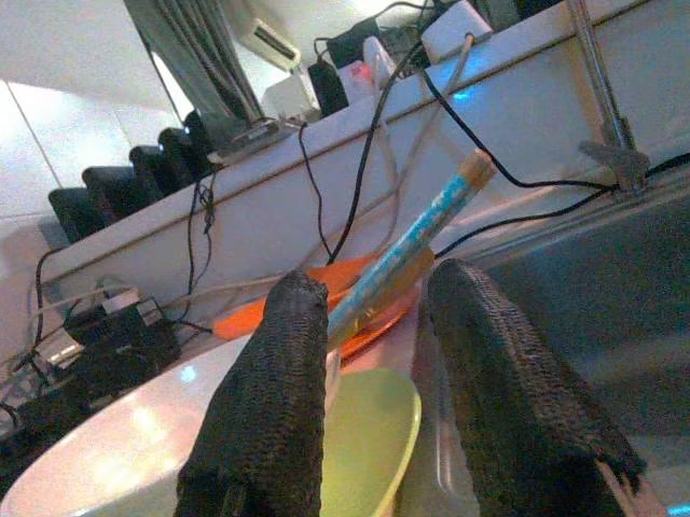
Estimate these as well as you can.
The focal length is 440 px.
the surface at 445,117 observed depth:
541mm
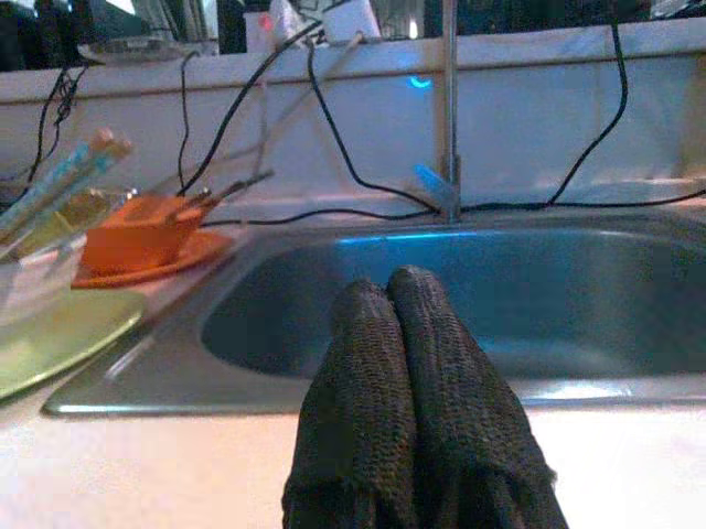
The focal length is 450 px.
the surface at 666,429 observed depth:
180mm
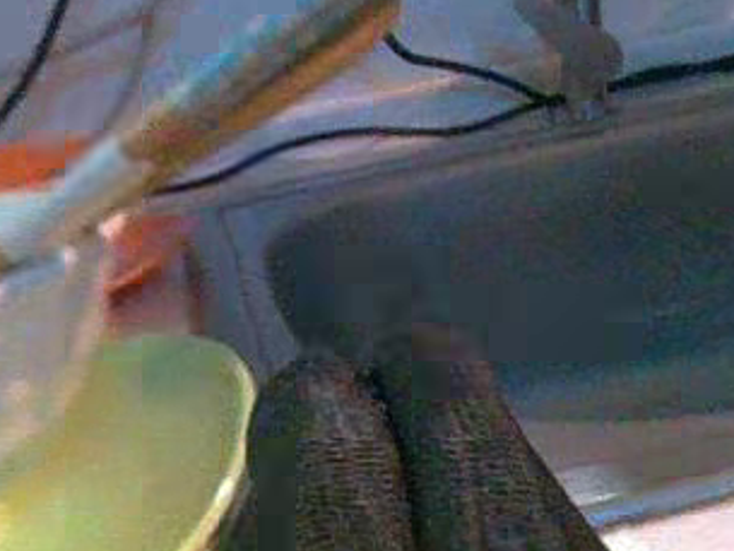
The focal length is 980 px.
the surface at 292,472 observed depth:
73mm
